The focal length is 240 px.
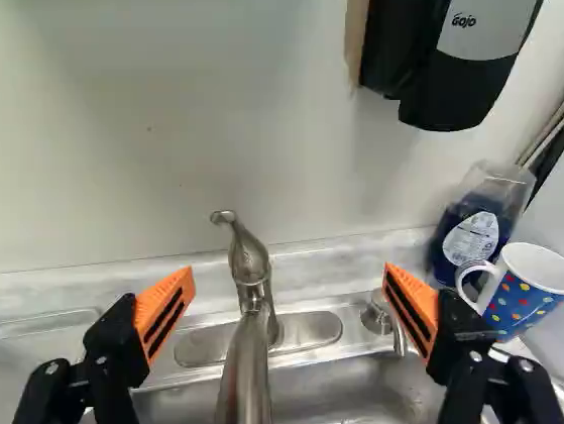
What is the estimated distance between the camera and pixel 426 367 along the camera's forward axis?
121 millimetres

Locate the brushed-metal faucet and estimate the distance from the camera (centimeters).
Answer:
(247, 366), 16.4 centimeters

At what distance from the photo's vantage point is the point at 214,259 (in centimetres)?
39.7

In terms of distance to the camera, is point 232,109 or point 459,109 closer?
point 459,109

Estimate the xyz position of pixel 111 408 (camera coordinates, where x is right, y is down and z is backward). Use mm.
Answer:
(-62, 71, -86)

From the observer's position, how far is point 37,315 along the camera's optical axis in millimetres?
389

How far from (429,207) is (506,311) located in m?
0.184

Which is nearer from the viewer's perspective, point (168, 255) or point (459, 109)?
point (459, 109)

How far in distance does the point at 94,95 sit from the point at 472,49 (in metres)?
0.354

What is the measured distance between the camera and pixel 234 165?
0.322 meters

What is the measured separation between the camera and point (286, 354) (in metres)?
0.360

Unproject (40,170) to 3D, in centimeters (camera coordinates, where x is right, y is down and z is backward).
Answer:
(-28.7, -5.0, -28.7)

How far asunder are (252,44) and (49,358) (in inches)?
20.69

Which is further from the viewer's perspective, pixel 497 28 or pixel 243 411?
pixel 497 28

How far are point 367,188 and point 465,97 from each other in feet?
0.599

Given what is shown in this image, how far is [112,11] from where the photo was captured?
8.53 inches

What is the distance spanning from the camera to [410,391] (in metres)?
0.382

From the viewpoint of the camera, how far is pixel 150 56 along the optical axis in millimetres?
241
